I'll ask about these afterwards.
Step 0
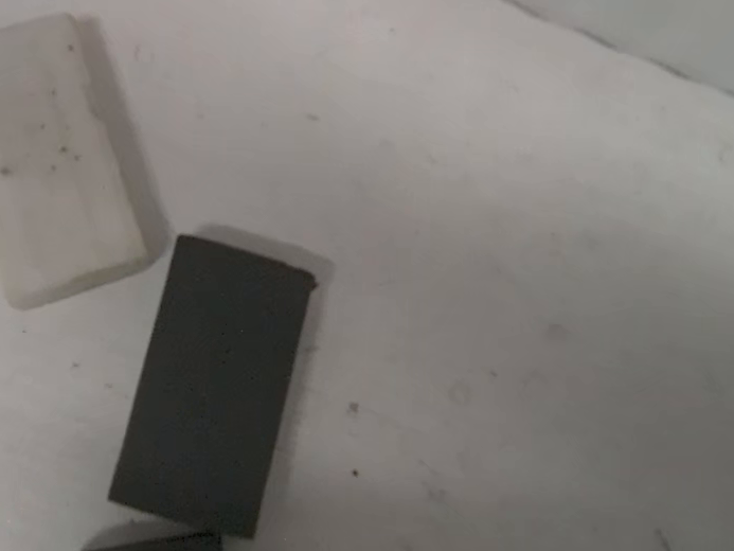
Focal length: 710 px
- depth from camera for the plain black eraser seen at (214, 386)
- 11.6 centimeters
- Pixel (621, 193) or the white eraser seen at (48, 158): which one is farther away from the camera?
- pixel (621, 193)
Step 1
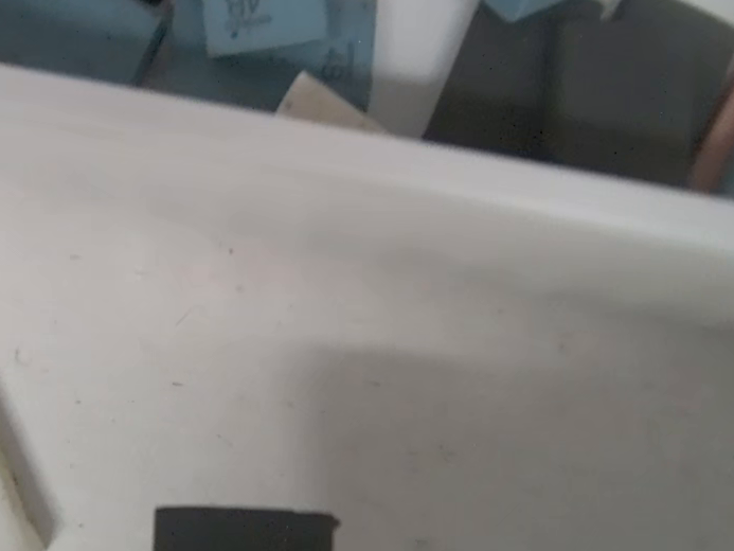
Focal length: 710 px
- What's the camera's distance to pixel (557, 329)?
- 16.3 centimeters
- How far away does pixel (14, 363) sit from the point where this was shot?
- 14.3 centimeters
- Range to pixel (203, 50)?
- 15.8 centimeters
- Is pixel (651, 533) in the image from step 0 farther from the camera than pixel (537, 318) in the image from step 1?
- no
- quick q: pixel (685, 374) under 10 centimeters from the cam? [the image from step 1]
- no
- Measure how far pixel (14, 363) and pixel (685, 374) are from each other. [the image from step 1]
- 14.3 centimeters
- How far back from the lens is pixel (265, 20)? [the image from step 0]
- 14.5 centimeters
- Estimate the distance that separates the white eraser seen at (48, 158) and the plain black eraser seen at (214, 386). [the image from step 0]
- 4.7 centimeters
